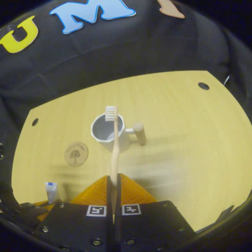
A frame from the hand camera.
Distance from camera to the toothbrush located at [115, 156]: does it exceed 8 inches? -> nope
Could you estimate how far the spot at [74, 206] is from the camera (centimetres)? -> ~5.9 centimetres
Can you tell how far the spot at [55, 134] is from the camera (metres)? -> ~0.419 metres
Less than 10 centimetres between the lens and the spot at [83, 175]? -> nope
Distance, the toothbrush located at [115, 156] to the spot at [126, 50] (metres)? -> ~0.577 metres
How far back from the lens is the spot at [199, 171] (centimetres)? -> ~24.8 centimetres
